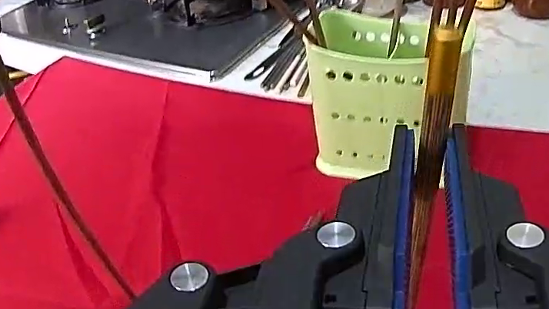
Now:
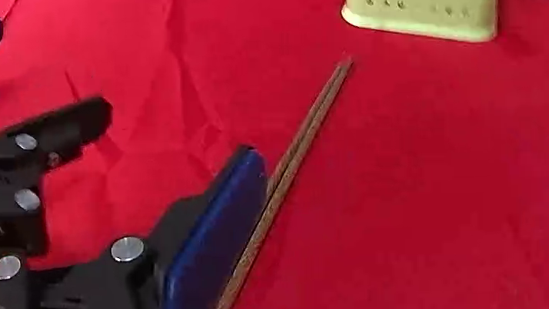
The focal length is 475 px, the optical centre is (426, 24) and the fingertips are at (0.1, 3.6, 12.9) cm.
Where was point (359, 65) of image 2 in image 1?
[329, 217]
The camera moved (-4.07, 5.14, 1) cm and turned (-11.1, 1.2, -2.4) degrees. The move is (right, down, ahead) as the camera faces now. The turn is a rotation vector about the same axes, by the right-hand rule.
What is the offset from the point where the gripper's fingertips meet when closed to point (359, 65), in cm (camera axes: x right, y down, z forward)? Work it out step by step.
In image 1: (329, 217)
Lens distortion: too large to triangulate
Depth by eye ≈ 38.6 cm
Right of the camera = (x − centre x) × depth / focal length = (359 − 426) × 38.6 / 475 = -5.4 cm
Down from the camera = (y − centre y) × depth / focal length = (65 − 24) × 38.6 / 475 = 3.3 cm
Offset = (right, down, depth) − fingertips = (-5.4, 3.3, 38.6) − (0.1, 3.6, 12.9) = (-5.5, -0.3, 25.7) cm
If I closed now, would that point be between the fingertips? no
